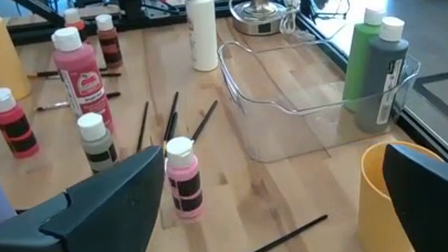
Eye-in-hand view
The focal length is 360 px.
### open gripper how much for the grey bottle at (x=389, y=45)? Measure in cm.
4.4 centimeters

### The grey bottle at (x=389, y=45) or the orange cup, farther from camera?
the grey bottle

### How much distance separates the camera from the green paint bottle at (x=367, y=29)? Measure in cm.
48.9 centimeters

